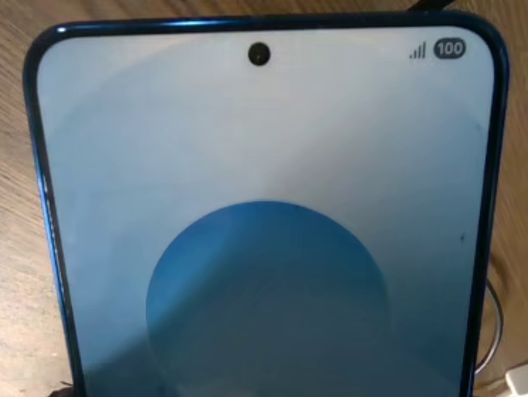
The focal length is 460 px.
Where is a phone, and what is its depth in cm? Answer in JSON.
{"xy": [268, 148], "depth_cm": 7.3}
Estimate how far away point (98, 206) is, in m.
0.077
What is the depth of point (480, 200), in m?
0.073
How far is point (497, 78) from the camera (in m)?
0.068
